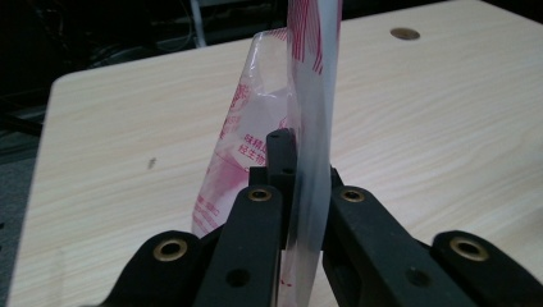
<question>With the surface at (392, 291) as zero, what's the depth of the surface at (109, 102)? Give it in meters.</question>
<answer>0.303 metres</answer>
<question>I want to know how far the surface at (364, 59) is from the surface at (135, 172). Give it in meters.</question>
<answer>0.352 metres</answer>
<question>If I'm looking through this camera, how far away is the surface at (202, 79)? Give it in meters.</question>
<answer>0.384 metres</answer>
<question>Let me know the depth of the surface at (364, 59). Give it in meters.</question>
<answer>0.422 metres</answer>
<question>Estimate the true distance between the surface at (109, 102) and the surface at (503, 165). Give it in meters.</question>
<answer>0.454 metres</answer>
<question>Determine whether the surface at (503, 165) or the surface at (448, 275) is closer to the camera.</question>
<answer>The surface at (448, 275)</answer>
